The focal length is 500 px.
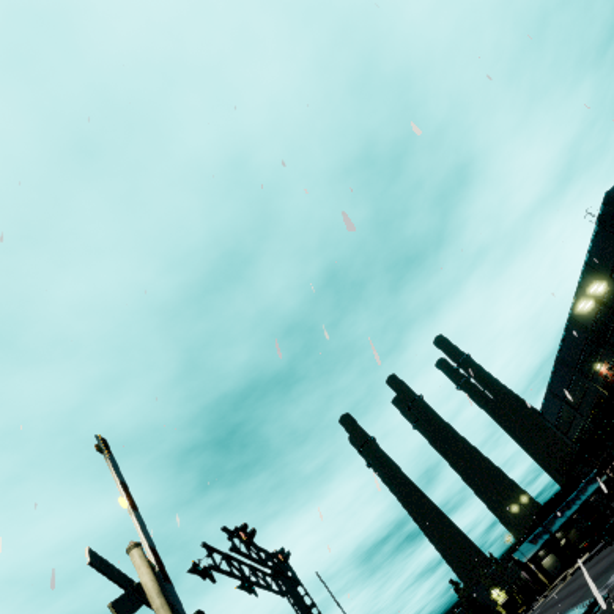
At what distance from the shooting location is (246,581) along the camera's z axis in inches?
702

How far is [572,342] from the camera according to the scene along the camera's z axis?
49645mm

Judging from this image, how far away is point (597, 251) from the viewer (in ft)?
128

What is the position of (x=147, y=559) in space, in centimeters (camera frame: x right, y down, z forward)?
(-204, 331, 673)

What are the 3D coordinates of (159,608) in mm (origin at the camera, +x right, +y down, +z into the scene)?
(-1750, 3682, 6263)

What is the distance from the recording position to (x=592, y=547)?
57.5m

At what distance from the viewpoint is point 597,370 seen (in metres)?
49.0

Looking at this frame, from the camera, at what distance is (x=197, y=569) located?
1572 cm

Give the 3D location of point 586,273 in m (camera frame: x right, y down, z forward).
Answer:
(24.21, -2.87, 41.40)

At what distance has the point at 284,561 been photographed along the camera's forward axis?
63.8 ft

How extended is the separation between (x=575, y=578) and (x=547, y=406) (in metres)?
21.6

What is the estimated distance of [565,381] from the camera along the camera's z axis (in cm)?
5535

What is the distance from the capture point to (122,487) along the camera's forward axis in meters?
7.99

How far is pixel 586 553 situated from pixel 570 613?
51770 mm
